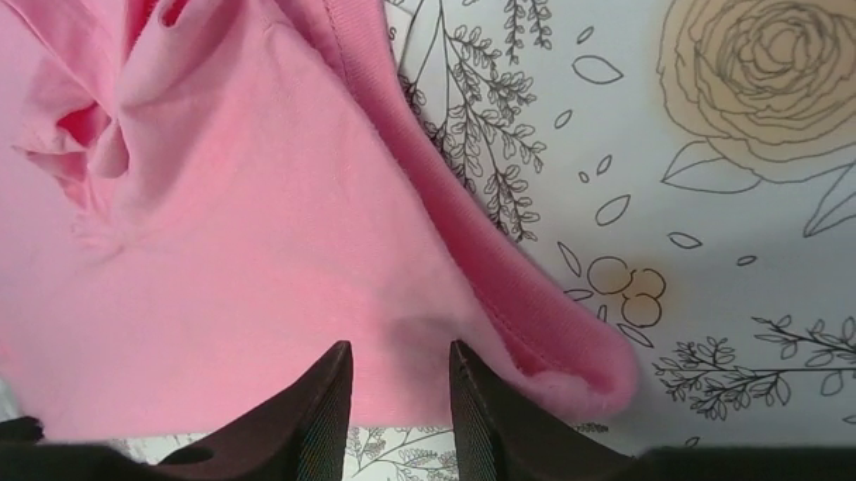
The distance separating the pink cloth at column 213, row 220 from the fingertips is 10 centimetres.
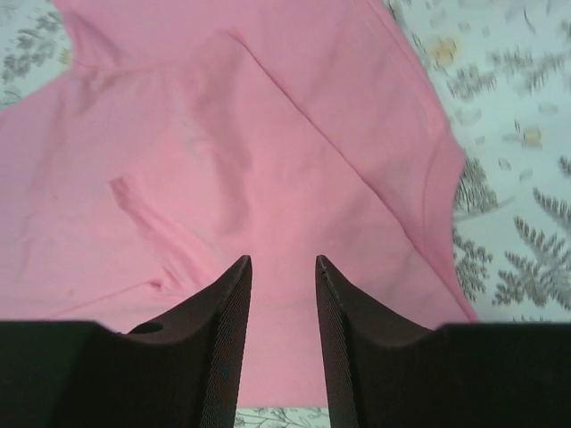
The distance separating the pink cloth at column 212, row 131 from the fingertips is 15 centimetres.
